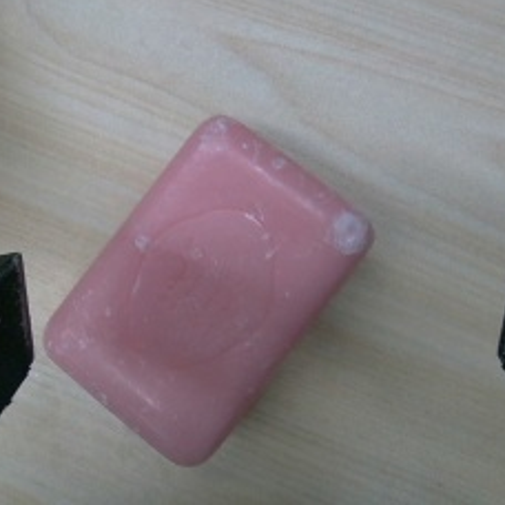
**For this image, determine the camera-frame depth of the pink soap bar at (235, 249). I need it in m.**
About 0.114 metres

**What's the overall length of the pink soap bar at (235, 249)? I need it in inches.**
About 2.9 inches

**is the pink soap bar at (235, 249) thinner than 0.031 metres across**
No

